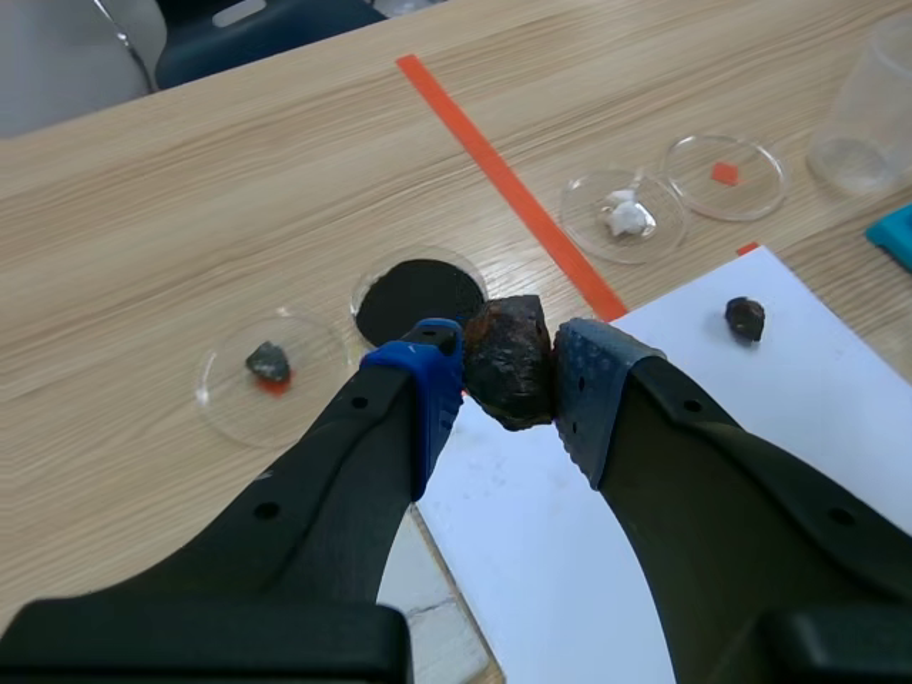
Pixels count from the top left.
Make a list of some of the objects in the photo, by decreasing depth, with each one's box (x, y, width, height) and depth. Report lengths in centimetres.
dark blue chair: [155, 0, 231, 90], 100.2 cm
clear petri dish: [663, 134, 124, 87], 43.0 cm
white chunk: [607, 190, 29, 15], 40.4 cm
white chunk: [606, 201, 41, 36], 39.1 cm
clear petri dish: [560, 168, 128, 96], 39.1 cm
clear plastic cup: [808, 13, 104, 179], 39.1 cm
clear petri dish: [351, 245, 138, 104], 37.6 cm
black powder: [355, 259, 129, 87], 37.4 cm
orange tape strip: [396, 54, 232, 267], 37.1 cm
small black rock: [725, 296, 40, 46], 34.7 cm
clear petri dish: [195, 309, 156, 138], 33.4 cm
small black rock: [245, 341, 46, 42], 33.1 cm
white paper sheet: [419, 248, 493, 436], 28.3 cm

